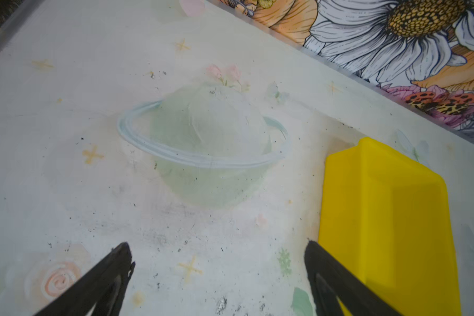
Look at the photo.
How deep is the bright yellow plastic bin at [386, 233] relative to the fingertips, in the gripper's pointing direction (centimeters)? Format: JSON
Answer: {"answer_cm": 16.3}
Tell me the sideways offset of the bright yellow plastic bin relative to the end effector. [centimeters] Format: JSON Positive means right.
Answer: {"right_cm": 30.8}
